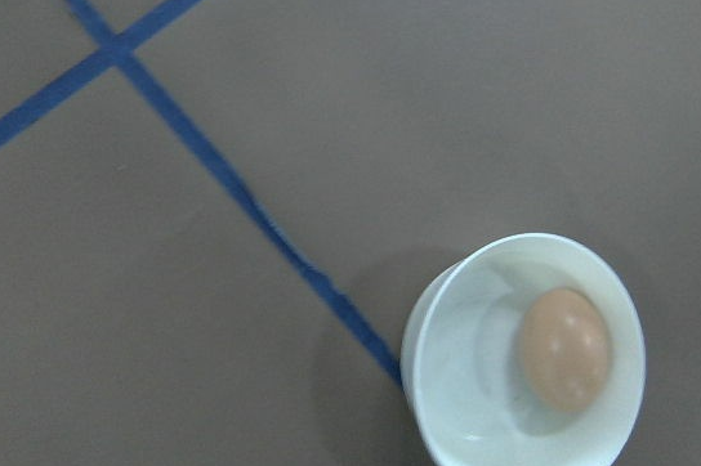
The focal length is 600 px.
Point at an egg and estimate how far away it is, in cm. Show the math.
Position in the image: (563, 332)
Edges: (565, 288), (565, 411)
Size in pixels = 411 − 288 = 123 px
Real size ≈ 6.2 cm
Distance from the camera = focal length × real size ÷ size in pixels = 600 × 6.2 ÷ 123 = 30.2 cm
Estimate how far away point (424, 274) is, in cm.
31.4
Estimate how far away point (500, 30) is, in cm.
34.5
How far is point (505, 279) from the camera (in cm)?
31.4
